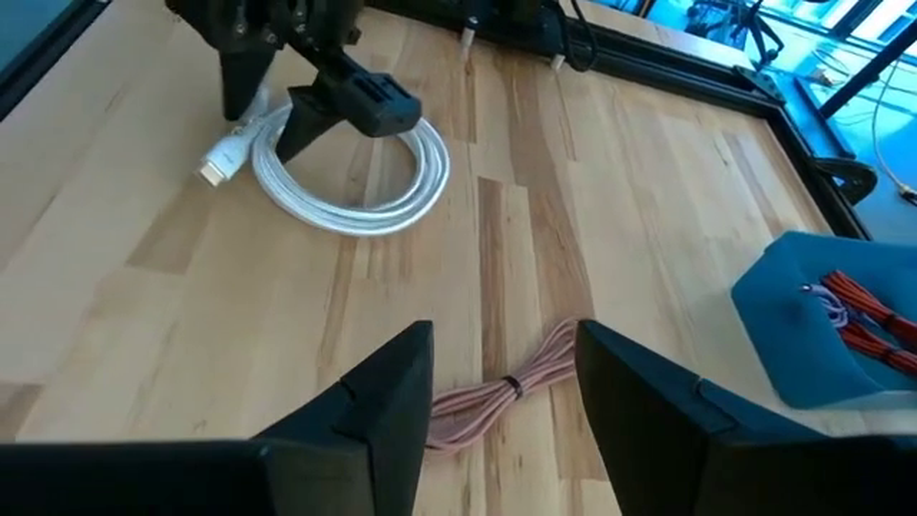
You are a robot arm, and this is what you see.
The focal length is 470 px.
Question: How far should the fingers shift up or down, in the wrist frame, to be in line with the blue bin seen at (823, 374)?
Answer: down: 12.7cm

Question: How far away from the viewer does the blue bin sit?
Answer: about 31.0cm

